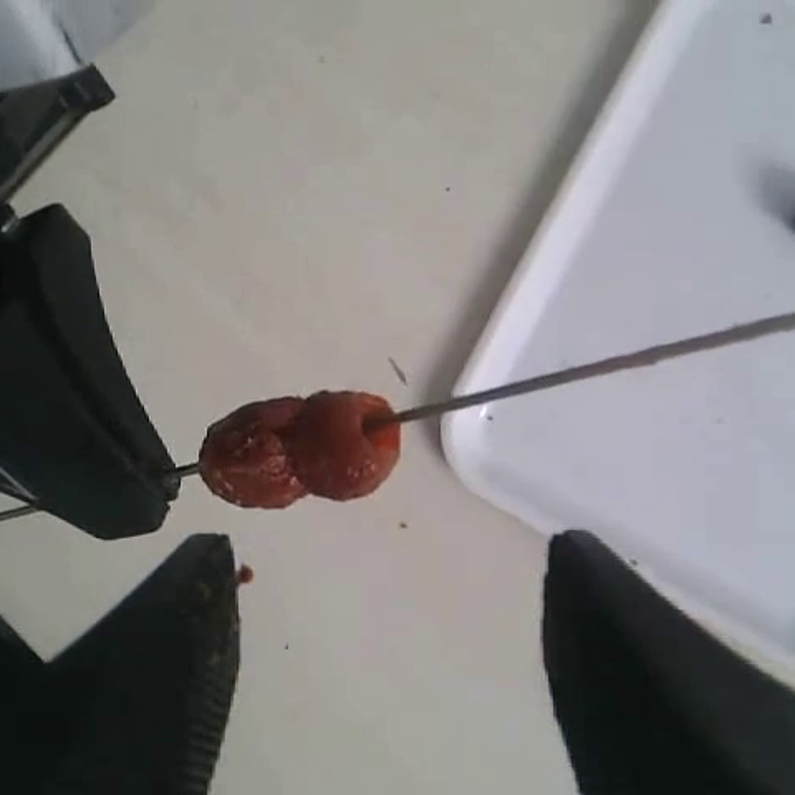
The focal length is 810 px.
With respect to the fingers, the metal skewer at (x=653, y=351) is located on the right.
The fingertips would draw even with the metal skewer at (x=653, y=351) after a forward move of 24 cm.
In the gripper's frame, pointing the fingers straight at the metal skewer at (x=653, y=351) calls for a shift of 12 cm right and 5 cm down.
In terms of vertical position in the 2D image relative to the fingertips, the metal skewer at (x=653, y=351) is further up.
